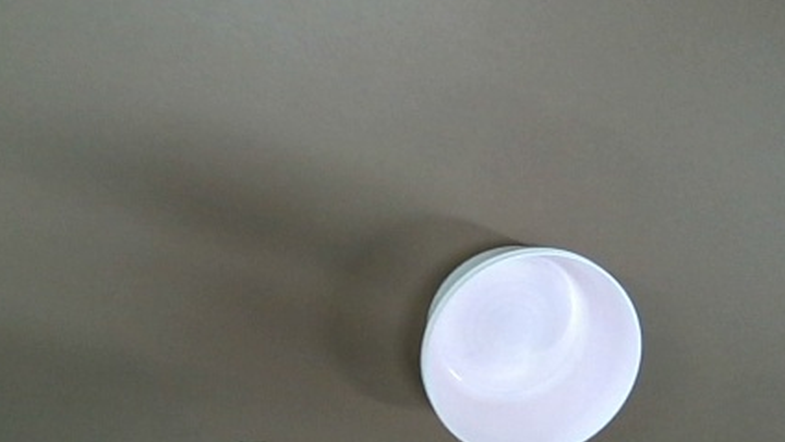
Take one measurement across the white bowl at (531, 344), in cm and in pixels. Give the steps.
True size: about 12.3 cm
Edge pixels: (422, 353), (640, 353)
Size in the image = 640 - 422 = 218 px
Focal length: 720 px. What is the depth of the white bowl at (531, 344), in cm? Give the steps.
Distance = focal length * true size / size in the image = 720 * 12.3 / 218 = 40.6 cm
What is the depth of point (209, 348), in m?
0.41
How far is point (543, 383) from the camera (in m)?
0.42
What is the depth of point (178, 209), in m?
0.39
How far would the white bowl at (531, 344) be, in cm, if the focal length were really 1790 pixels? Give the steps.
Distance = focal length * true size / size in the image = 1790 * 12.3 / 218 = 101.0 cm
